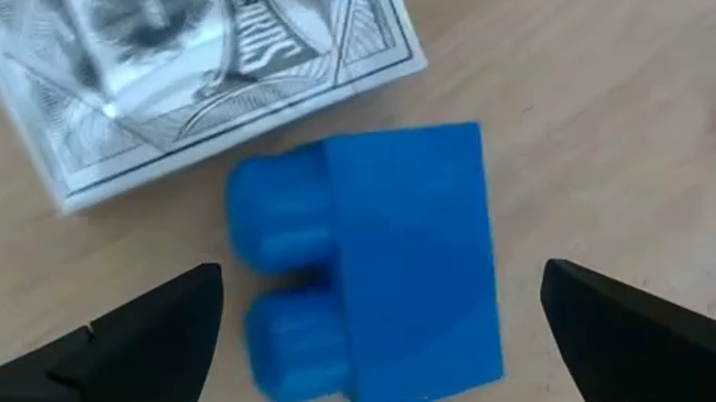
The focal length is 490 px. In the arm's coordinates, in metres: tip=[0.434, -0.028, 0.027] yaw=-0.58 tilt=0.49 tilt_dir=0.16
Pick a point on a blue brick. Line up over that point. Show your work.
Blue brick: at (367, 270)
Where the gripper would land: (380, 277)
Gap right in the picture ≈ -0.004 m
Gap up in the picture ≈ 0.002 m
Picture right, in the arm's axes = (cos(yaw), sin(yaw)) = (cos(-0.58), sin(-0.58)) = (0.836, -0.548)
Picture up, in the arm's axes = (-sin(yaw), cos(yaw)) = (0.548, 0.836)
Move = gap right × picture right + gap up × picture up = -0.004 × (0.836, -0.548) + 0.002 × (0.548, 0.836) = (-0.002, 0.004) m
New position = tip + move = (0.434, -0.028) + (-0.002, 0.004) = (0.432, -0.024) m
Length of the move = √((-0.002)² + 0.004²) = 0.004 m
Lined up already (within 0.02 m)? 0.004 < 0.02, so yes
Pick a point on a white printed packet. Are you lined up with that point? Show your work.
White printed packet: at (173, 26)
Where the gripper would land: (380, 277)
Gap right in the picture ≈ -0.043 m
Gap up in the picture ≈ 0.054 m
Picture right, in the arm's axes = (cos(yaw), sin(yaw)) = (cos(-0.58), sin(-0.58)) = (0.836, -0.548)
Picture up, in the arm's axes = (-sin(yaw), cos(yaw)) = (0.548, 0.836)
Move = gap right × picture right + gap up × picture up = -0.043 × (0.836, -0.548) + 0.054 × (0.548, 0.836) = (-0.006, 0.069) m
New position = tip + move = (0.434, -0.028) + (-0.006, 0.069) = (0.428, 0.041) m
Length of the move = √((-0.006)² + 0.069²) = 0.069 m
Lined up (within 0.02 m)? 0.069 ≥ 0.02, so no
